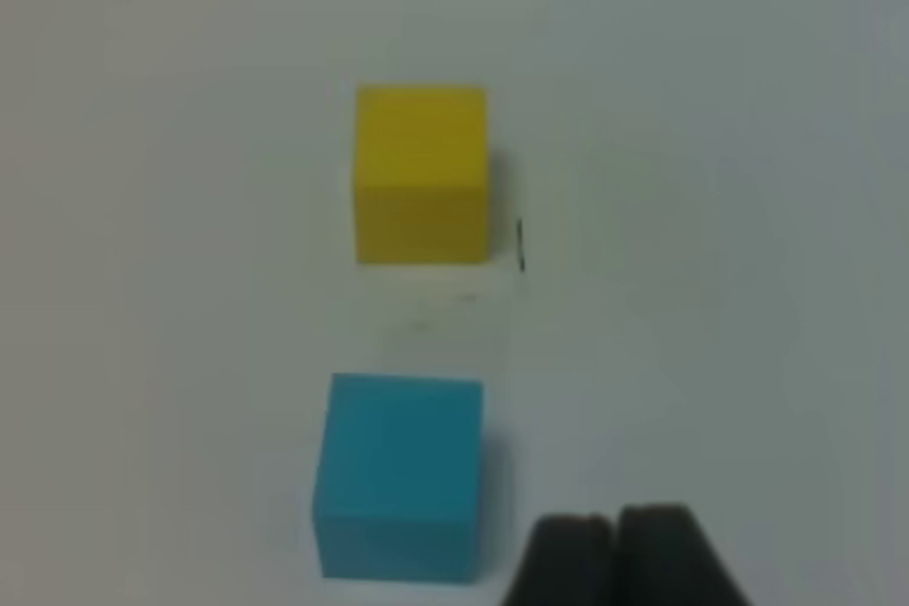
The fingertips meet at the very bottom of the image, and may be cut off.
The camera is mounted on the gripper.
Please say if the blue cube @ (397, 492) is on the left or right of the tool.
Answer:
Left.
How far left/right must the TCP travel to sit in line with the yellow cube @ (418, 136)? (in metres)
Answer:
Left 0.041m.
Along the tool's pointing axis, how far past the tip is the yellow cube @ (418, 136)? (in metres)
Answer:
0.299m.
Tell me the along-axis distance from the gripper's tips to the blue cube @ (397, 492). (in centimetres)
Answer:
19.8cm.
